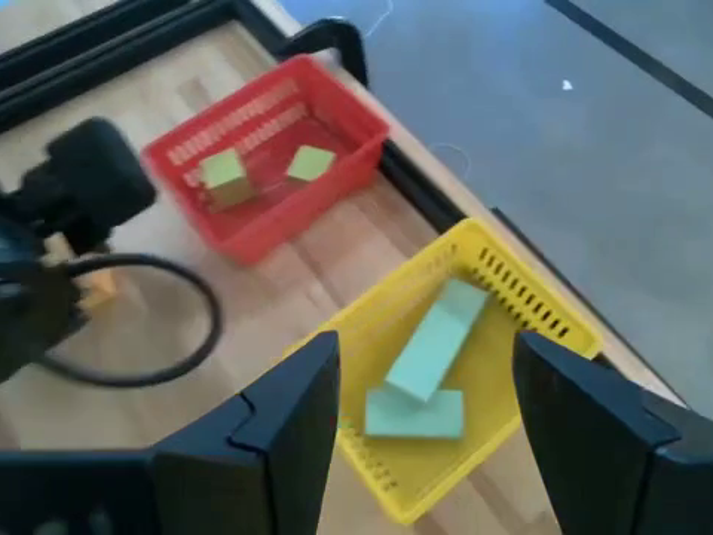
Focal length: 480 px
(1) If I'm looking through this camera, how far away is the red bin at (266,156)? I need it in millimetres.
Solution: Its depth is about 410 mm.
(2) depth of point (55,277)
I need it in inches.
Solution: 8.2 in, roughly.
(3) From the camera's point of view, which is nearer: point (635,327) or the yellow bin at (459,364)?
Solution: The yellow bin at (459,364) is closest.
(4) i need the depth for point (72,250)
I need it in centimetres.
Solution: Depth: 22.5 cm.
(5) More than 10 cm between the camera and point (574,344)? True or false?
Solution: true
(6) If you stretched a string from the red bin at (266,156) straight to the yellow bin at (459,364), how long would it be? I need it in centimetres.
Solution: Close to 23.3 cm.
